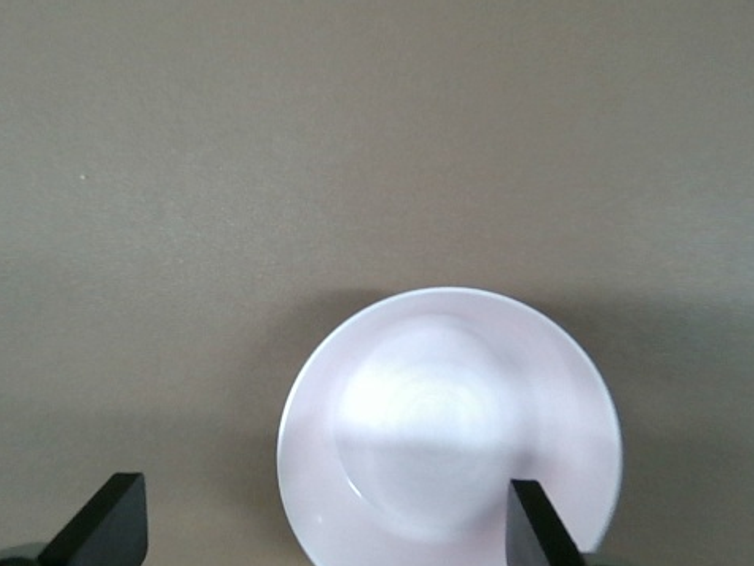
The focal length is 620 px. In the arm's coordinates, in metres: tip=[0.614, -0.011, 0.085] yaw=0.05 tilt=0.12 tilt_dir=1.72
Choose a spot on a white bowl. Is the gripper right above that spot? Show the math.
White bowl: at (447, 393)
Where the gripper would land: (343, 443)
Error right in the image ≈ 0.042 m
Error up in the image ≈ 0.019 m
Image right, in the arm's axes = (cos(yaw), sin(yaw)) = (cos(0.05), sin(0.05)) = (0.999, 0.050)
Image up, in the arm's axes = (-sin(yaw), cos(yaw)) = (-0.050, 0.999)
Move = error right × image right + error up × image up = 0.042 × (0.999, 0.050) + 0.019 × (-0.050, 0.999) = (0.041, 0.021) m
Target = tip + move = (0.614, -0.011) + (0.041, 0.021) = (0.655, 0.010) m
Length of the move = √(0.041² + 0.021²) = 0.046 m
Lined up (within 0.02 m)? 0.046 ≥ 0.02, so no
